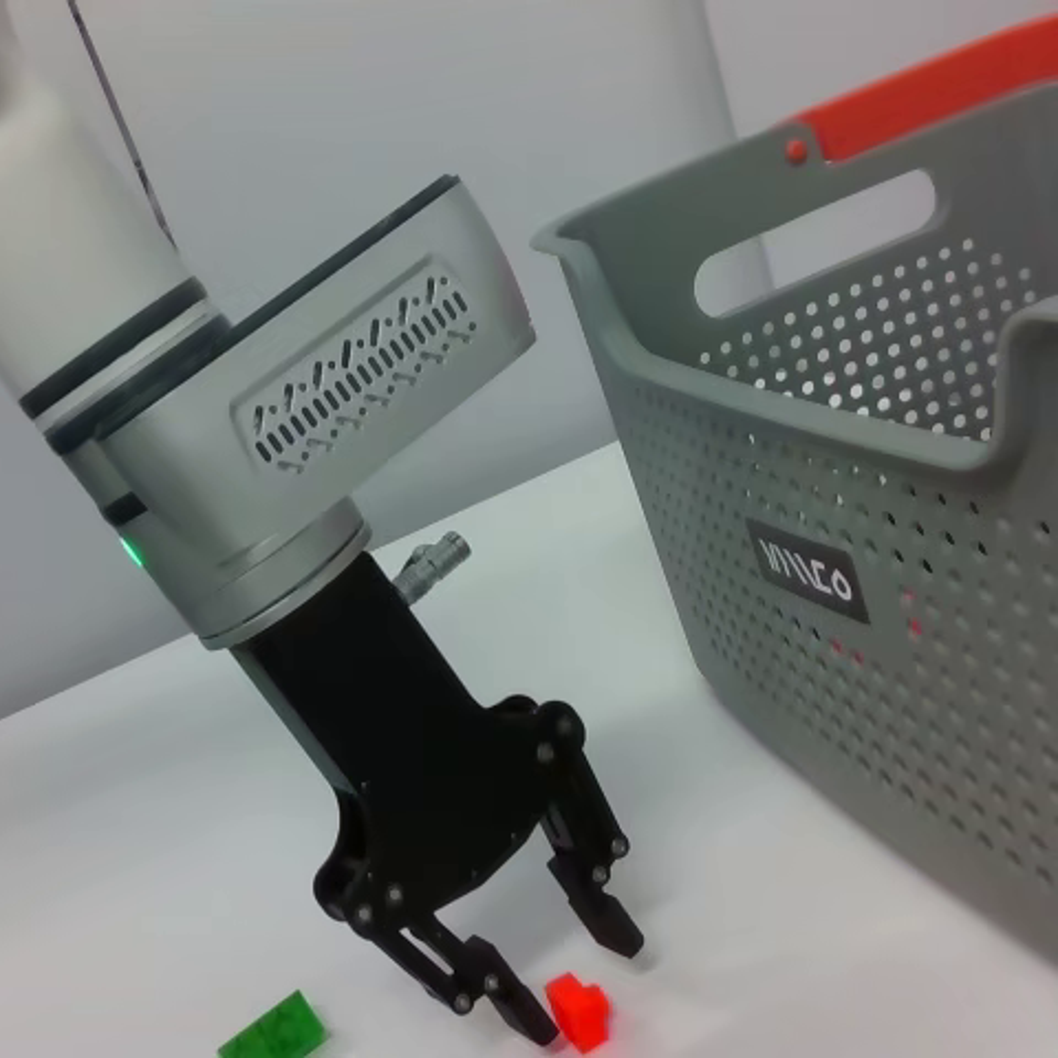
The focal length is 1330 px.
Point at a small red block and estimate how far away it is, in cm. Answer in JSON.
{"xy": [580, 1010], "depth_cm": 39.1}
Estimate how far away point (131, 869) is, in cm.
58.8
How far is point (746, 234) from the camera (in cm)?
54.6
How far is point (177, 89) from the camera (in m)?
0.774
